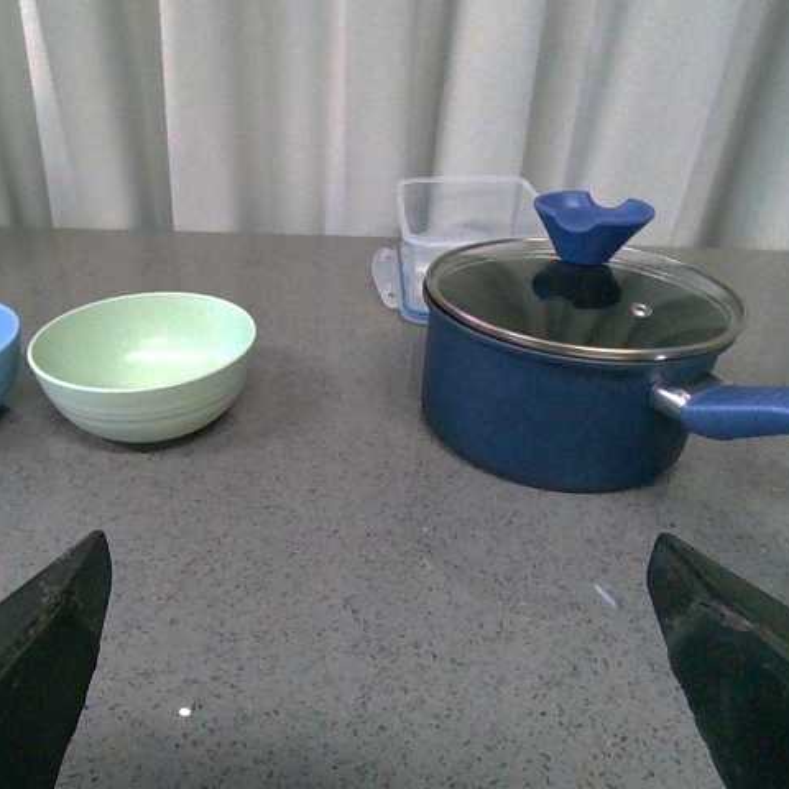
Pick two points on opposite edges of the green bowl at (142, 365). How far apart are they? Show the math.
Real size ~ 12.1 cm
Opposite edges: (32, 367), (247, 367)
Size in the image = 247 - 32 = 215 px
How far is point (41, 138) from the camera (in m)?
0.737
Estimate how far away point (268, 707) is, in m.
0.246
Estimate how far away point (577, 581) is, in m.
0.301
